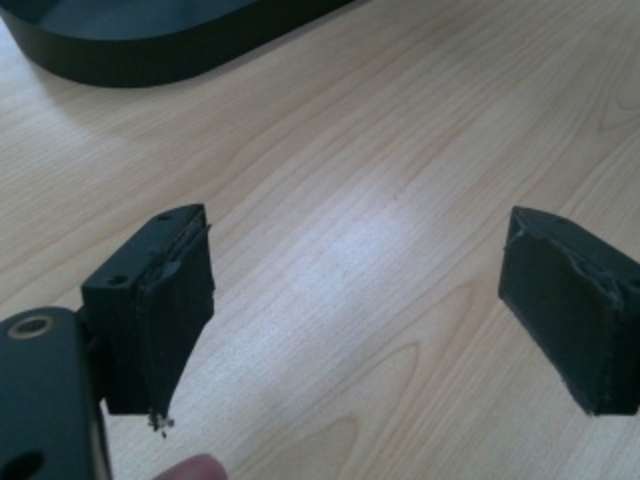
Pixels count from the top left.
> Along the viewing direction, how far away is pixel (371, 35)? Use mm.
approx. 279mm
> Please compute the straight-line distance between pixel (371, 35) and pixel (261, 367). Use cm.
approx. 22.1cm
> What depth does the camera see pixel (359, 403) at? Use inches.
approx. 6.4in
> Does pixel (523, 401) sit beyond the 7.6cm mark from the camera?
yes
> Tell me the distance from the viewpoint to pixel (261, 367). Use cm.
approx. 16.7cm
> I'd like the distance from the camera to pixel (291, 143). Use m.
approx. 0.226m
